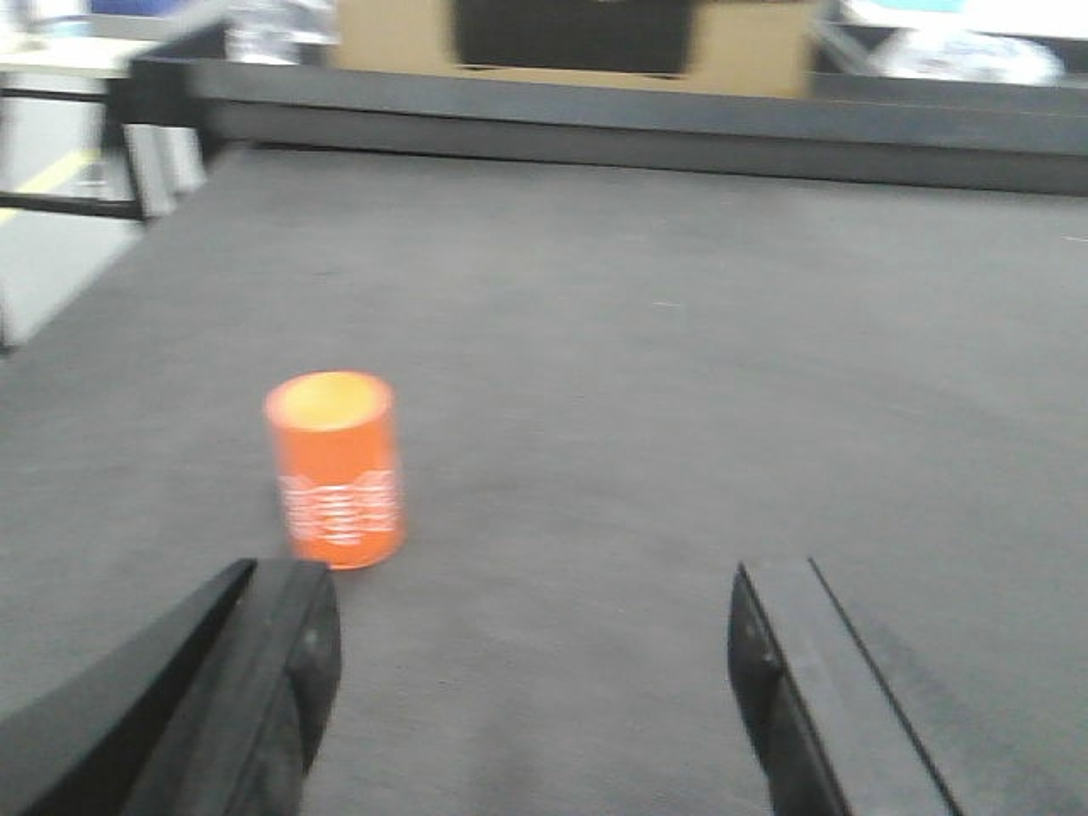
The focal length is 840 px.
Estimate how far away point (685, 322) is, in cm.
59.1
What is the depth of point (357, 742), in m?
0.312
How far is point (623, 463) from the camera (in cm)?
45.8
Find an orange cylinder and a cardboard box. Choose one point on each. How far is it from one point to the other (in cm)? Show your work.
Orange cylinder: at (330, 417), depth ≈ 35.0 cm
Cardboard box: at (692, 46), depth ≈ 81.2 cm
Gap across the image ≈ 40.9 cm
Depth gap = 81.2 − 35.0 = 46.2 cm
Straight-line distance = √(gap across the image² + depth gap²) = √(40.9² + 46.2²) = 61.7 cm
